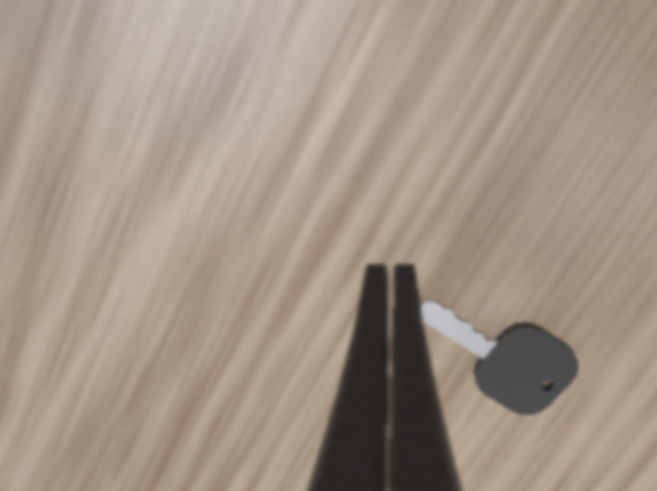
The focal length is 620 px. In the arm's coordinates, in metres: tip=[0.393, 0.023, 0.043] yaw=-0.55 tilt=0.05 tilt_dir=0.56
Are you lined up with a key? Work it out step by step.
Key: pixel (511, 359)
Going straight down, the gripper lands at: (387, 174)
Offset right in the image ~ 0.036 m
Offset up in the image ~ -0.057 m
Image right, in the arm's axes = (cos(yaw), sin(yaw)) = (cos(-0.55), sin(-0.55)) = (0.853, -0.523)
Image up, in the arm's axes = (-sin(yaw), cos(yaw)) = (0.523, 0.853)
Move = offset right * image right + offset up * image up = 0.036 * (0.853, -0.523) + (-0.057) * (0.523, 0.853) = (0.001, -0.067) m
Target = tip + move = (0.393, 0.023) + (0.001, -0.067) = (0.394, -0.044) m
Distance to move = sqrt(0.001**2 + (-0.067)**2) = 0.067 m
Lined up (within 0.02 m)? 0.067 >= 0.02, so no
